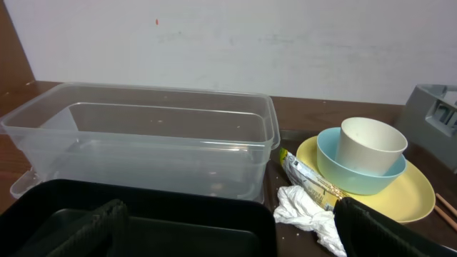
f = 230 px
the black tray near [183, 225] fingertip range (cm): 19.7
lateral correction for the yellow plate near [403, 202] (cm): right: 23.1
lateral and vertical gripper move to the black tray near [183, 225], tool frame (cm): left: 5.4, then down: 14.6
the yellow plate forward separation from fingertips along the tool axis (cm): 16.1
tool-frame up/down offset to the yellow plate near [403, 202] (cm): down: 15.0
